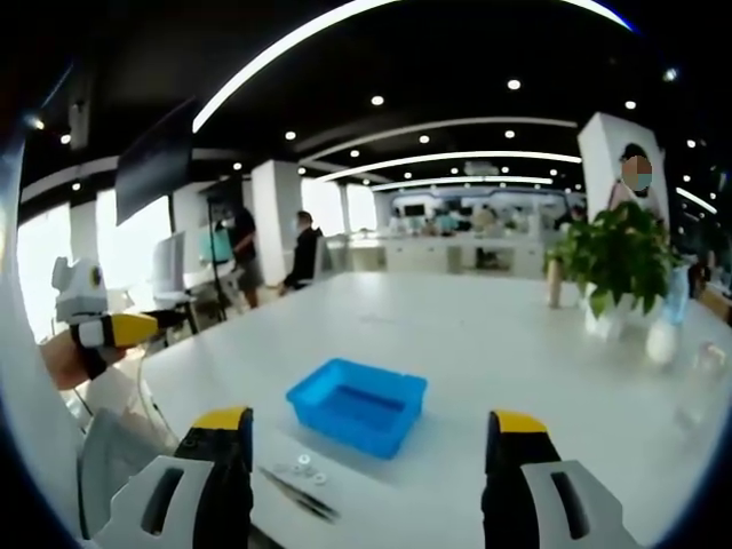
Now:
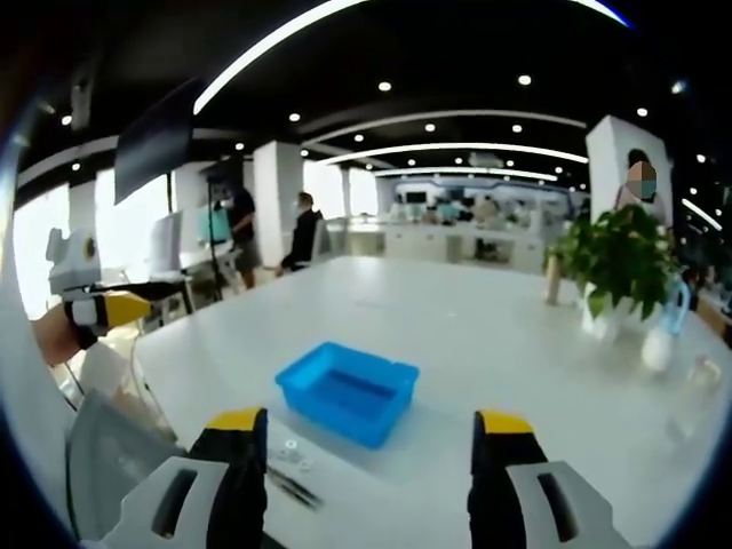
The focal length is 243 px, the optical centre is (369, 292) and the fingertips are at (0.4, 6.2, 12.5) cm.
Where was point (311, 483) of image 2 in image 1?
[326, 496]
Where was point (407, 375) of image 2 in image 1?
[416, 387]
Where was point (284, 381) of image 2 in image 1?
[294, 398]
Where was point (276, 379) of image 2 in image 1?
[286, 396]
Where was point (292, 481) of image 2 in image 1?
[307, 495]
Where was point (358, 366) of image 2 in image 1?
[368, 381]
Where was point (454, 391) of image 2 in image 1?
[463, 398]
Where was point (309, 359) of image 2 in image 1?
[318, 376]
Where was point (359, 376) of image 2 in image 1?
[369, 391]
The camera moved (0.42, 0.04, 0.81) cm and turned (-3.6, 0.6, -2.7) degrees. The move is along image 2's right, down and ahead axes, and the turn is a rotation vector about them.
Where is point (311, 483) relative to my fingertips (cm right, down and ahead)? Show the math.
Same point in image 1: (326, 496)
Lens distortion: too large to triangulate
Depth by eye ≈ 20.2 cm
Right of the camera ≈ -6.3 cm
Down from the camera ≈ 21.0 cm
Offset = (right, down, depth) - fingertips = (-6.3, 21.0, 20.2) - (0.4, 6.2, 12.5) = (-6.7, 14.8, 7.7) cm
Between the fingers? no
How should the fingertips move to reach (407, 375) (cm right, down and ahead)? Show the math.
Same point in image 1: (416, 387)
Lens distortion: small
With the camera's turn undone = (416, 387) rotated by (3.6, -0.6, 2.7) degrees = (408, 372)
Shift in y = 372 - 375 = -3 px, too small to triangulate
Depth by eye ≈ 32.9 cm
Right of the camera ≈ 5.5 cm
Down from the camera ≈ 11.8 cm
Offset = (right, down, depth) - fingertips = (5.5, 11.8, 32.9) - (0.4, 6.2, 12.5) = (5.1, 5.6, 20.4) cm
Between the fingers? no
